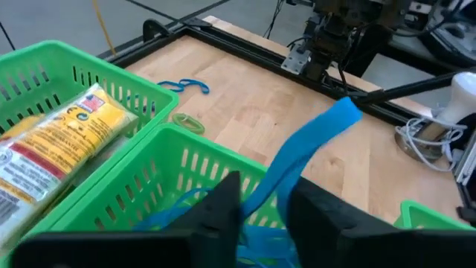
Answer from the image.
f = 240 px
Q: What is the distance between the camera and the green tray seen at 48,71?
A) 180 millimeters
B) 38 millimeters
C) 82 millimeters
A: A
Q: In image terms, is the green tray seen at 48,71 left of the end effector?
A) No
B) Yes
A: B
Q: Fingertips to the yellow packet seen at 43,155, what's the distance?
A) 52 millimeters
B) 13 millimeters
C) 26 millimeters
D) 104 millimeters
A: D
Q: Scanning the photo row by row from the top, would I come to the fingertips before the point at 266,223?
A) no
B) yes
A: B
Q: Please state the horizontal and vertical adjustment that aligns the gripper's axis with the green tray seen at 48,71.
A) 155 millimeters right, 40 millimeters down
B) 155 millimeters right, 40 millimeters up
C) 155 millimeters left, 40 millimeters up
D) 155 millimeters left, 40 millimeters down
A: C
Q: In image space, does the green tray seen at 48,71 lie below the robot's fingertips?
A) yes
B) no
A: B
